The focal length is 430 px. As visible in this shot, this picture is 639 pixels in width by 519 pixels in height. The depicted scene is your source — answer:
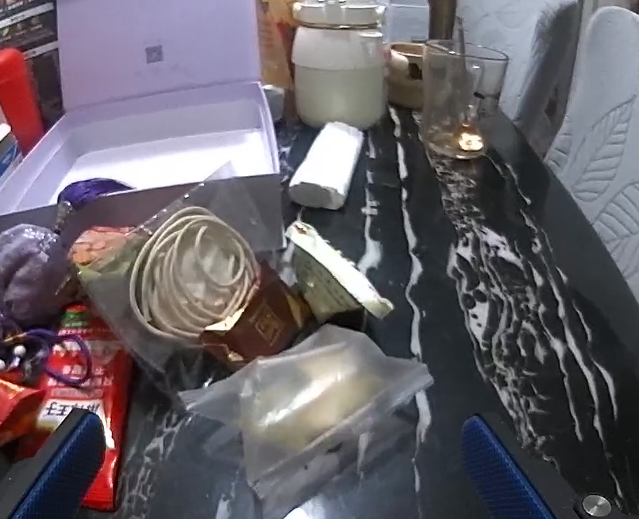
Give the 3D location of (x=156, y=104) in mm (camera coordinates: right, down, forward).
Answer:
(-171, -169, 420)

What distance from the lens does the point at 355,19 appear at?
37.2 centimetres

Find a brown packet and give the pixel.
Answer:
[264, 328]

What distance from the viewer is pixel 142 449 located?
0.178 m

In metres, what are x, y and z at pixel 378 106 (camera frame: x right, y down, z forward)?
(0.065, -0.163, 0.441)

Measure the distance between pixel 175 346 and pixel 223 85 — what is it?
325 mm

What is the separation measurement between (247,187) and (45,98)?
335 millimetres

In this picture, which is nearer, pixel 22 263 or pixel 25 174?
pixel 22 263

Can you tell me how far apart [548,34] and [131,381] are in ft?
2.000

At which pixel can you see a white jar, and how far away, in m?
(339, 68), 0.396 m

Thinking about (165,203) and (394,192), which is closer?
(165,203)

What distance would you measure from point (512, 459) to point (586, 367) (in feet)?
0.580

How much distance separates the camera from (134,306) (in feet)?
0.599

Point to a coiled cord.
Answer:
(189, 275)

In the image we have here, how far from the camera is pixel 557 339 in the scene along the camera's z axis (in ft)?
0.770

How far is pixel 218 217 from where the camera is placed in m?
0.248

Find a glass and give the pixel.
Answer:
(461, 101)

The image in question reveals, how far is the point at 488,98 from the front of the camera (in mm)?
368

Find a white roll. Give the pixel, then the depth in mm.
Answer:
[325, 162], 355 mm

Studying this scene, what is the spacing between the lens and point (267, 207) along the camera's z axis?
0.903ft

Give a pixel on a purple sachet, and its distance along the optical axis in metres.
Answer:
(26, 273), 0.214 metres

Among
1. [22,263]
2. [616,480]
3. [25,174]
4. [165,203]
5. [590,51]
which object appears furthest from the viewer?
[590,51]

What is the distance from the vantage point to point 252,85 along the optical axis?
16.88 inches
